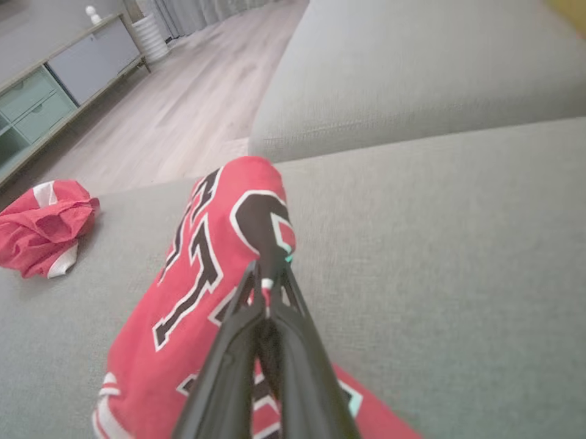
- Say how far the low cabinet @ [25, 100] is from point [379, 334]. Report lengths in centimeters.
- 239.4 cm
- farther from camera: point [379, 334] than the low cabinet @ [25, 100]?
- No
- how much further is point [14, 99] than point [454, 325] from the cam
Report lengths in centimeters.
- 143.9 cm
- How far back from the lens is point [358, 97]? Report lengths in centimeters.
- 51.3 cm
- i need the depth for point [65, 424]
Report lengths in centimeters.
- 22.0 cm
